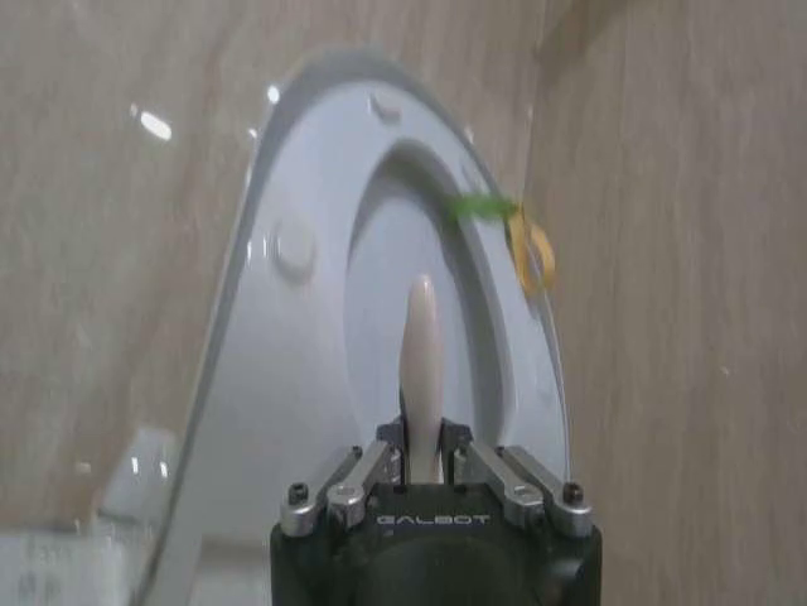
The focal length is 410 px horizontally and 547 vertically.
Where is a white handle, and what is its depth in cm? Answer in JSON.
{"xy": [420, 366], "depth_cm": 19.0}
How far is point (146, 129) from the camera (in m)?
0.570
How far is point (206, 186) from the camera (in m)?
0.612
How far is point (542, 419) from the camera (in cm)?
43.8
